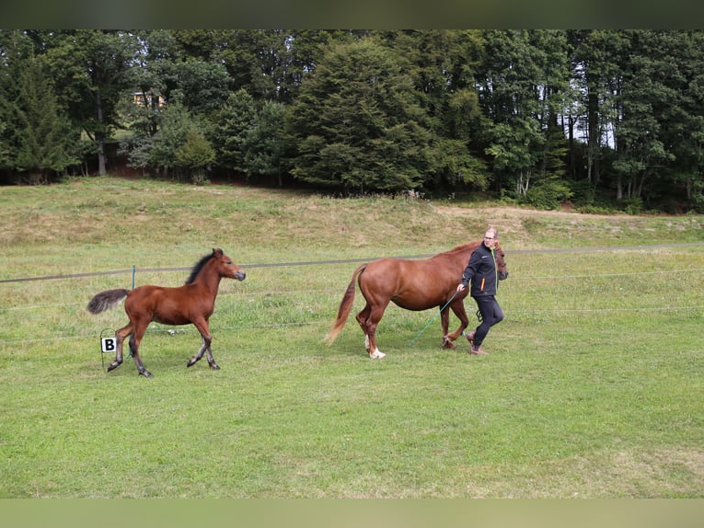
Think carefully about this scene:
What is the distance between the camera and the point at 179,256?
2573 cm

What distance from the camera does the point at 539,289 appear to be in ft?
51.9

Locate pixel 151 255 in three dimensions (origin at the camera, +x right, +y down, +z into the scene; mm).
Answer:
(-8849, -385, 26118)

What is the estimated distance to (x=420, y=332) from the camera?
12.1 metres

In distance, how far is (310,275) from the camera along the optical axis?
19.5m

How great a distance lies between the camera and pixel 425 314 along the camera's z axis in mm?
13962

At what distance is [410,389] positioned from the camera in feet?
27.2

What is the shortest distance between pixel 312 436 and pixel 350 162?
44415 mm

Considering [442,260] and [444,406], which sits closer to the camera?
[444,406]

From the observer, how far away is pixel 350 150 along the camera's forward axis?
4956 cm

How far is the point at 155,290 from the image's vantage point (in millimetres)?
9287

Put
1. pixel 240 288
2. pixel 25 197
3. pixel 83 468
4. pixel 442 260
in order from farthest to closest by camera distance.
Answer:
pixel 25 197, pixel 240 288, pixel 442 260, pixel 83 468

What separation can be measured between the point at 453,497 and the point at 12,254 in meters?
26.7

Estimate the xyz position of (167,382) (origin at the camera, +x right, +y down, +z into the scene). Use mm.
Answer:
(-2792, 1794, 8982)

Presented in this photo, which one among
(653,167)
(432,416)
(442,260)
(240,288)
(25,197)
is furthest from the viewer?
(653,167)

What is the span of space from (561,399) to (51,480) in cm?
589

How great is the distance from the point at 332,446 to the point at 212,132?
54.4 meters

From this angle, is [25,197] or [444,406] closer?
[444,406]

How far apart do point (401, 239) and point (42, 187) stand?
3250 cm

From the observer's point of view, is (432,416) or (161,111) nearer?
(432,416)

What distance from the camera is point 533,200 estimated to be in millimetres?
52356

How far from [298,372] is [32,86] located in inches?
2088

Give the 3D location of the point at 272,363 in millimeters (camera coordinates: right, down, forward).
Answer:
(-1335, 1685, 9991)
